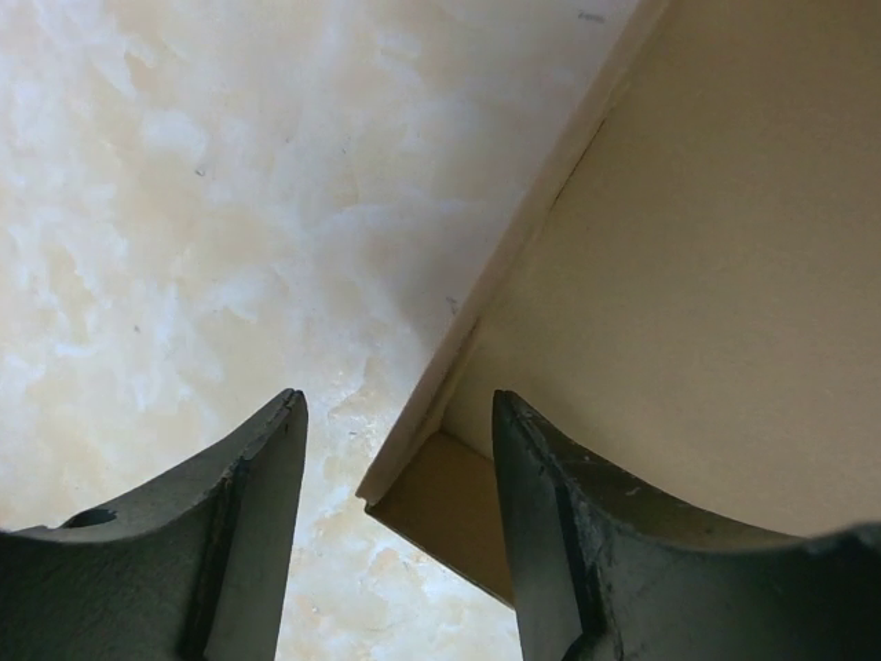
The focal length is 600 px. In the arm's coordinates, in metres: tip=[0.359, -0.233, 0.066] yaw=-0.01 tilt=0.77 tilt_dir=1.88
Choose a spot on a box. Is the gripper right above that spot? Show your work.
Box: pixel (717, 309)
Spot straight below the gripper: (435, 374)
Offset right in the picture ≈ 0.081 m
Offset up in the picture ≈ 0.023 m
Picture right, in the arm's axes = (cos(yaw), sin(yaw)) = (cos(-0.01), sin(-0.01)) = (1.000, -0.010)
Picture up, in the arm's axes = (-sin(yaw), cos(yaw)) = (0.010, 1.000)
Move = offset right · picture right + offset up · picture up = 0.081 · (1.000, -0.010) + 0.023 · (0.010, 1.000) = (0.081, 0.022) m
Target = tip + move = (0.359, -0.233) + (0.081, 0.022) = (0.440, -0.211) m
Distance to move = √(0.081² + 0.022²) = 0.084 m
Lined up (within 0.02 m)? 0.084 ≥ 0.02, so no
